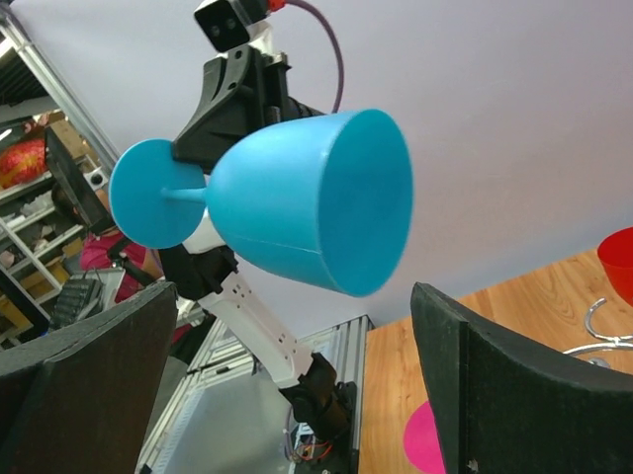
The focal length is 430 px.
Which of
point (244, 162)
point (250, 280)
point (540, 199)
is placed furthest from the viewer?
point (250, 280)

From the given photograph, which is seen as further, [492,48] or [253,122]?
[492,48]

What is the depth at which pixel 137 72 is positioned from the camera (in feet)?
2.682

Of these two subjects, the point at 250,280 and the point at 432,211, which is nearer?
the point at 432,211

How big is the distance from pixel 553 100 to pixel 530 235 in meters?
0.260

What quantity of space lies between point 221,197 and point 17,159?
4712mm

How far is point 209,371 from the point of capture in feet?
3.823

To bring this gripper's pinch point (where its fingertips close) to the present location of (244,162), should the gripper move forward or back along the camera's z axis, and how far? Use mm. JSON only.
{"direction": "forward", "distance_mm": 37}

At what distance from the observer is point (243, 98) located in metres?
0.336

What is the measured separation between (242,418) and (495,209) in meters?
0.678

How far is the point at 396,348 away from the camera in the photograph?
2.758ft

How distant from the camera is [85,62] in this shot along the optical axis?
824 mm

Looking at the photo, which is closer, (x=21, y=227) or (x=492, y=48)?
(x=492, y=48)

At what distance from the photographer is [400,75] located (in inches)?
29.71

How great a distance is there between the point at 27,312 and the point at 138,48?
13.332ft

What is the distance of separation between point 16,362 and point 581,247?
0.961 meters

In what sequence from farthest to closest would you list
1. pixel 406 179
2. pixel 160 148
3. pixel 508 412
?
1. pixel 160 148
2. pixel 406 179
3. pixel 508 412

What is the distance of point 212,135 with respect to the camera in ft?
1.008

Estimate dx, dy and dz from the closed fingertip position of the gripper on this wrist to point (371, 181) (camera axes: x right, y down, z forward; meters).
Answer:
(0.033, -0.044, 0.041)

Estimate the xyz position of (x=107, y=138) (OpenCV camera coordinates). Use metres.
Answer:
(-0.443, -0.209, 0.888)

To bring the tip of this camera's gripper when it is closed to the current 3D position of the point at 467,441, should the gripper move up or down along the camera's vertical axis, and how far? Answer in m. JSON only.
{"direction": "down", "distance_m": 0.028}

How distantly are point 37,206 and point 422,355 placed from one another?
187.94 inches

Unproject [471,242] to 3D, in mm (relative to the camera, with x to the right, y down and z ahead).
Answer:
(316, 11, 874)

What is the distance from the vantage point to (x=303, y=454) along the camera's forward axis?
716mm

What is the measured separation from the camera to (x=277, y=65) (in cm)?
34.6

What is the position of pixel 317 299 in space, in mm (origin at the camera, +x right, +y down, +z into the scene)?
(3, 146, 992)

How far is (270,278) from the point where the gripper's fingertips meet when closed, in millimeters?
846
